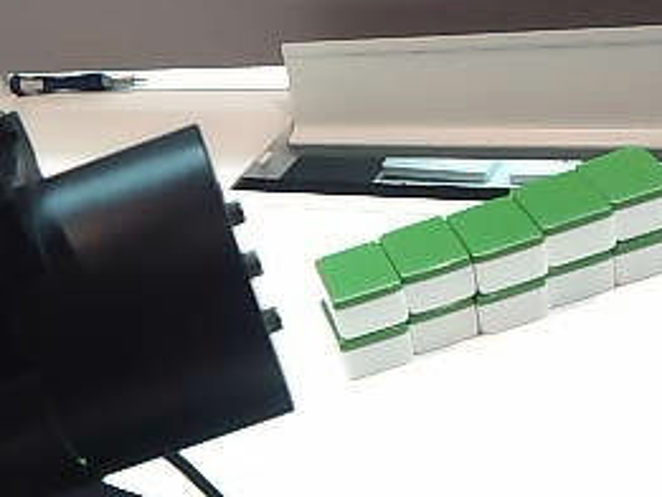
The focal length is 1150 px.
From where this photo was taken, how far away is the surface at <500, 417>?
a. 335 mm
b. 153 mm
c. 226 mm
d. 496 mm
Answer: d
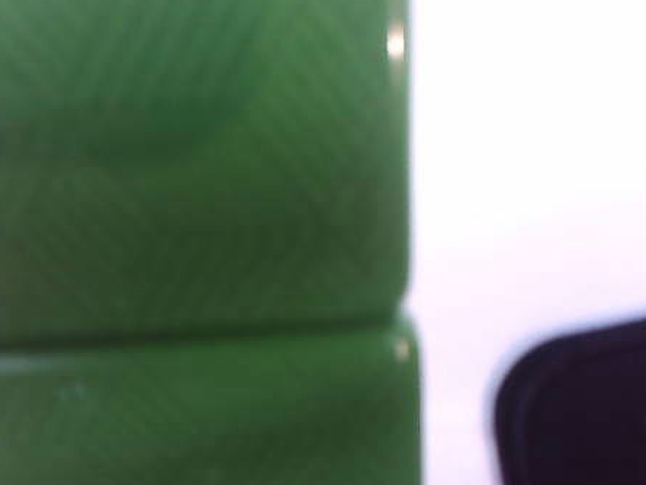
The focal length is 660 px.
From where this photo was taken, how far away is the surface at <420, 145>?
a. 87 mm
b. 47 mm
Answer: a
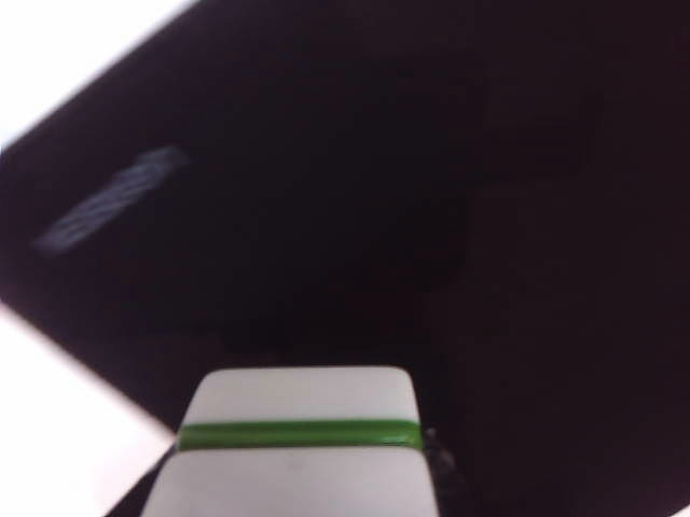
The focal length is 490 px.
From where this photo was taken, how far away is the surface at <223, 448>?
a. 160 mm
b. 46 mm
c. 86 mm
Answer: c
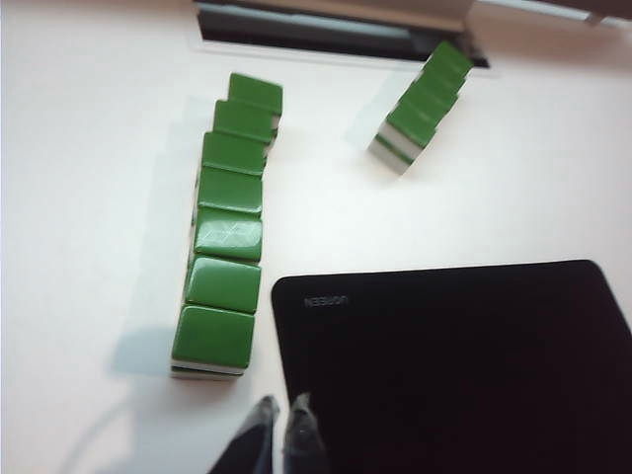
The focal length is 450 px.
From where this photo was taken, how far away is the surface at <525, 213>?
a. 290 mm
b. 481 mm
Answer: b
